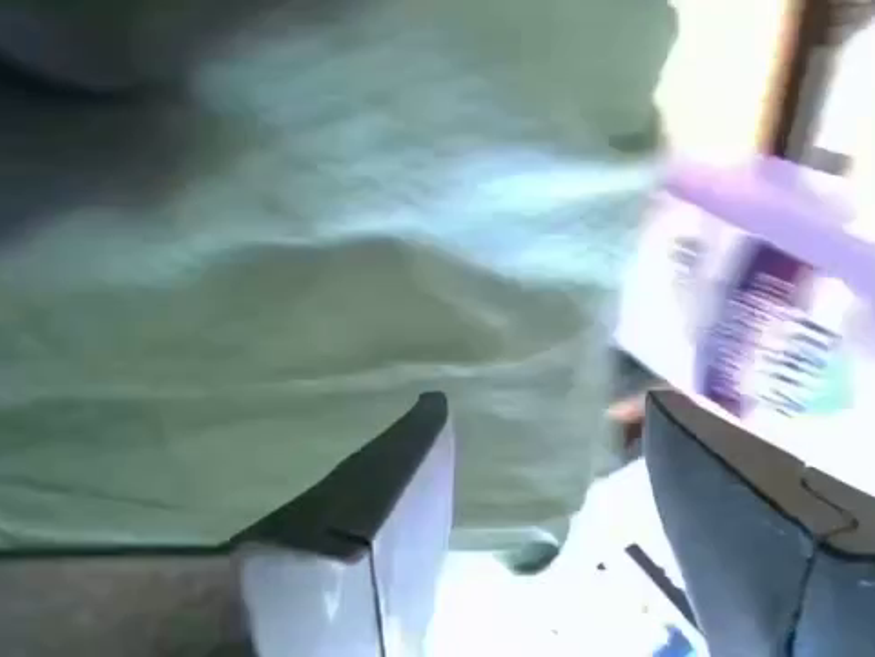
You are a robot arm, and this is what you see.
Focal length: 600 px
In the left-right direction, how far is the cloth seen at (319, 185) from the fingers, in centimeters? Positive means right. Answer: -4.9
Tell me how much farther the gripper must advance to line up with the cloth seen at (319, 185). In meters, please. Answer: 0.039
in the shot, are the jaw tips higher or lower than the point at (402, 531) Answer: higher
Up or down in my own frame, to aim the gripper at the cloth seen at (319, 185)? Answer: up
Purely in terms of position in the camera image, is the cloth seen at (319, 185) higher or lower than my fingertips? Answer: higher
